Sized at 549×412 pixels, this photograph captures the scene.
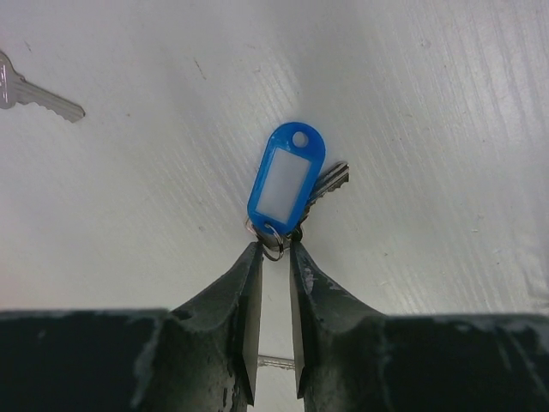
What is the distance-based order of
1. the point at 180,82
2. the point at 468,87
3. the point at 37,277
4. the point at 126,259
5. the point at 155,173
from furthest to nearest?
the point at 37,277 → the point at 126,259 → the point at 155,173 → the point at 180,82 → the point at 468,87

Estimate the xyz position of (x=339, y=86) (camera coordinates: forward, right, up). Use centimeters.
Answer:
(11.0, 2.0, 3.9)

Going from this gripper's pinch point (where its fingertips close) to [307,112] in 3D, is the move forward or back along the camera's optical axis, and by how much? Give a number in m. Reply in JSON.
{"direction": "back", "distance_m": 0.032}

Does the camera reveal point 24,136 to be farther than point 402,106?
Yes

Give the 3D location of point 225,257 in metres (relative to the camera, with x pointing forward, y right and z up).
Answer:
(0.161, -0.026, -0.025)

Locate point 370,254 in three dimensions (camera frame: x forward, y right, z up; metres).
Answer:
(0.140, 0.038, -0.021)

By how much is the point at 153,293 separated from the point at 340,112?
0.469 ft

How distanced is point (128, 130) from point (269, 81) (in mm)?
65

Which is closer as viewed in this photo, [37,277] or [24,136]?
[24,136]

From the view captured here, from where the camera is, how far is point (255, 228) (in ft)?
0.48

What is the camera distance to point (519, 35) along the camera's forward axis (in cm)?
9.2

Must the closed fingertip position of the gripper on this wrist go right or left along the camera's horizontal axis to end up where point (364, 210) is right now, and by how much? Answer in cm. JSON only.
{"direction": "right", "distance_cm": 3.5}

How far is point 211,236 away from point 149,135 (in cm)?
5.2

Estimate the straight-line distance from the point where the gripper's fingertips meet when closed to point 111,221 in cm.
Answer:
8.5

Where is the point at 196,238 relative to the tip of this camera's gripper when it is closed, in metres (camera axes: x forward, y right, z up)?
(0.010, -0.037, 0.004)

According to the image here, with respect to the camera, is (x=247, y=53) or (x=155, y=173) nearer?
(x=247, y=53)

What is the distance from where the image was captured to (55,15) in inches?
4.77

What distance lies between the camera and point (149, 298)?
19.1 cm

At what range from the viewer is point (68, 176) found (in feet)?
0.52

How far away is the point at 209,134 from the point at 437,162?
0.08 meters

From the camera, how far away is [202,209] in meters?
0.15

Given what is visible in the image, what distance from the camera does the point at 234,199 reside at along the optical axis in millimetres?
143

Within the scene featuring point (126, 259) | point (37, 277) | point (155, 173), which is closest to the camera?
point (155, 173)

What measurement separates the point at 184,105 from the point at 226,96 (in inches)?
0.70

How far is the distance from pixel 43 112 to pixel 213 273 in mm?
105

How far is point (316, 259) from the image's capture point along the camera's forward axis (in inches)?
5.83

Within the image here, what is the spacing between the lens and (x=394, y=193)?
0.12m
